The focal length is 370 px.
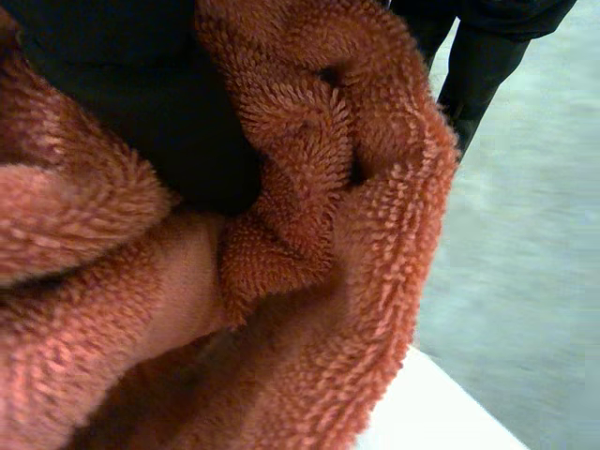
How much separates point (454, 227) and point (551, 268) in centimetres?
19.2

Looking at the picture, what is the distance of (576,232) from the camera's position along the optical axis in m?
0.576

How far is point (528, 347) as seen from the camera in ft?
1.931

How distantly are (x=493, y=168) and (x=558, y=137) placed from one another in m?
0.117

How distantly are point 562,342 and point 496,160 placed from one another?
332mm

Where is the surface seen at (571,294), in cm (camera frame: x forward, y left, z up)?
(59.1, -44.4, -11.8)

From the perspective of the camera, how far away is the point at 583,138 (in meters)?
0.554

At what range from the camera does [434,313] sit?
54.4 cm

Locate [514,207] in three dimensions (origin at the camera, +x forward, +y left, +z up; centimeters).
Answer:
(54.6, -32.4, 2.1)

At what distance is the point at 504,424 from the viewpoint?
607mm

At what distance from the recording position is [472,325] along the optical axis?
0.561 metres

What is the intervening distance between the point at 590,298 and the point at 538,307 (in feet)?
0.327

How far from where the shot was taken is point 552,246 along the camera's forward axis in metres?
0.570

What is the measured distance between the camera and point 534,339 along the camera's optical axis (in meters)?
0.589
